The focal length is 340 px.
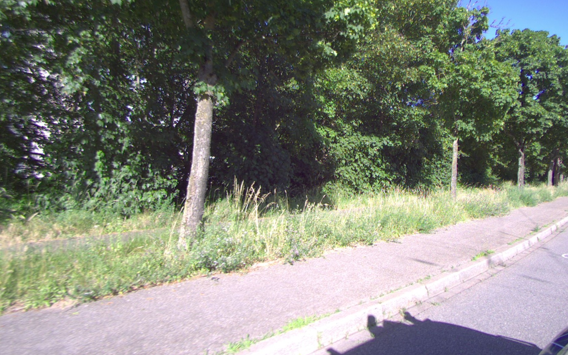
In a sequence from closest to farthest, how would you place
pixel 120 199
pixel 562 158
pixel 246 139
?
pixel 120 199, pixel 246 139, pixel 562 158

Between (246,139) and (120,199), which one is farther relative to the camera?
(246,139)

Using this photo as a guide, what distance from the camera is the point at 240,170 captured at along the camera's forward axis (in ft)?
37.2

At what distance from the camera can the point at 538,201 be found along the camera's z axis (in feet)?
54.7

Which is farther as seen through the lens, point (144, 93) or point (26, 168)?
point (26, 168)

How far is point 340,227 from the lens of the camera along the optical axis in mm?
7313

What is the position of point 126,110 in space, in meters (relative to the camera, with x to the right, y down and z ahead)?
(-4.47, -1.84, 9.65)

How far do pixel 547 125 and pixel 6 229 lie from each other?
24147mm

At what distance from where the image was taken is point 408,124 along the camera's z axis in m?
14.6

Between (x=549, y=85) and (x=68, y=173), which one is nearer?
(x=68, y=173)

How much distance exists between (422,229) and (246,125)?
6.44 m

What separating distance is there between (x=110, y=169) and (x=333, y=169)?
8.54m

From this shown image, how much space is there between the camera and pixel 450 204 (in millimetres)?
11170

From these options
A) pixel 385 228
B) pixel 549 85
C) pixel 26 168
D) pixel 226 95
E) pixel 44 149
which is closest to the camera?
pixel 226 95

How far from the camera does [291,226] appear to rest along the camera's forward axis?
6961 mm

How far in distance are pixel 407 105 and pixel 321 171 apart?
5.42 meters

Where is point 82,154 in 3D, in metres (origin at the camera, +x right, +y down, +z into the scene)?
(-5.24, -0.59, 8.88)

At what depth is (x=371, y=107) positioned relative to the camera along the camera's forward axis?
55.3 feet

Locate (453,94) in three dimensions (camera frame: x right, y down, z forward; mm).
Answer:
(6412, -2996, 12463)

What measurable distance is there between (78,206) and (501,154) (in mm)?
33765

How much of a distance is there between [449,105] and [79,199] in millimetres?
12363

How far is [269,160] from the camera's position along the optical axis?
37.0ft

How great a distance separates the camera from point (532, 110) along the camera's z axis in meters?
19.2
